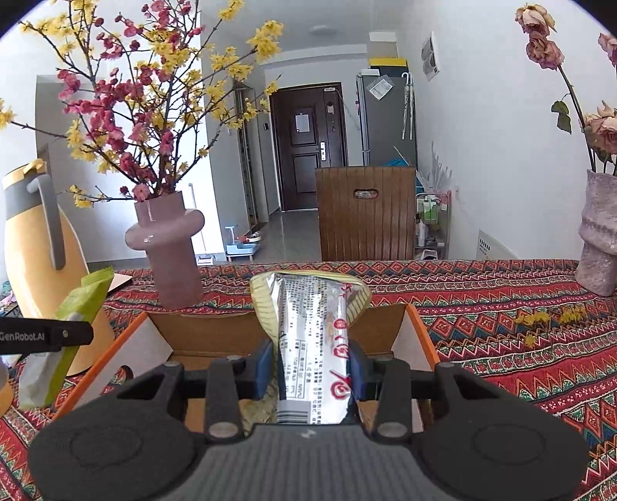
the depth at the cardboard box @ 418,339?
0.25 m
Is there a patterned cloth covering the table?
Yes, a colourful patterned cloth covers the table.
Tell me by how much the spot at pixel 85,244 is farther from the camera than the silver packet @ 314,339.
2.91 m
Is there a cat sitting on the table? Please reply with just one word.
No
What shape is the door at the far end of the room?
The door is a tall rectangle.
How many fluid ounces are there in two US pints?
There are 32 US fluid ounces in two US pints.
